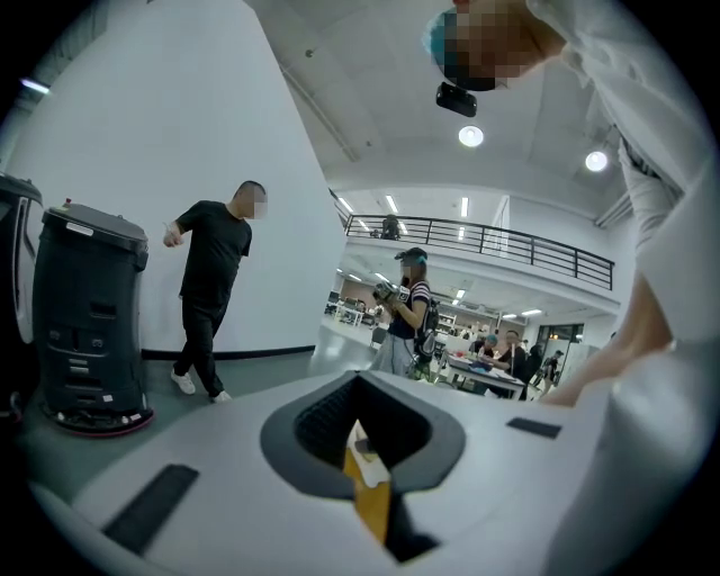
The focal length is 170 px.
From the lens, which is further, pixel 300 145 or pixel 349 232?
pixel 349 232

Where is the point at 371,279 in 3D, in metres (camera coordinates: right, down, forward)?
(0.503, -0.370, 6.859)

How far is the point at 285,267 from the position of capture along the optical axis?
1857 mm

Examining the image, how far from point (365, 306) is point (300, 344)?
4.755 m

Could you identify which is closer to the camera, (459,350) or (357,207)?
(459,350)

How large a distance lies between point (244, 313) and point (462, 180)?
206.22 inches

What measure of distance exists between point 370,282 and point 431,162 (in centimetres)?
481.0

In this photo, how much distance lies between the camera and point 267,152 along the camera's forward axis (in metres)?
1.242

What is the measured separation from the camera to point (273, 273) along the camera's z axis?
5.745 ft

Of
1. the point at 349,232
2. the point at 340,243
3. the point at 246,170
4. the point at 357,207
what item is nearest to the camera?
the point at 246,170

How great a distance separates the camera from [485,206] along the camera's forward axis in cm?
441.0

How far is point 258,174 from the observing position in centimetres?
126.3

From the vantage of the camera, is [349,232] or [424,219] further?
[349,232]

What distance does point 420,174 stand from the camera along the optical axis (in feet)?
13.046

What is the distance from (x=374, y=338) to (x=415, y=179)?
4373mm

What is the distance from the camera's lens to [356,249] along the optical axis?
15.085 feet

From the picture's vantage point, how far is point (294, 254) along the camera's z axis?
1923 mm

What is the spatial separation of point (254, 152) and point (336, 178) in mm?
4733

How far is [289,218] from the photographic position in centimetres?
171.8

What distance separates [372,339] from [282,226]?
10.733ft

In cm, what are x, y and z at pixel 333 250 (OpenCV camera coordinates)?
(-39.7, -58.9, 254.6)

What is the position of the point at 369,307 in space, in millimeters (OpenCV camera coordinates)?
(424, 800, 7049)

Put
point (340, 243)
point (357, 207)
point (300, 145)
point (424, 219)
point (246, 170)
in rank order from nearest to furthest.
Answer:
1. point (246, 170)
2. point (300, 145)
3. point (340, 243)
4. point (424, 219)
5. point (357, 207)
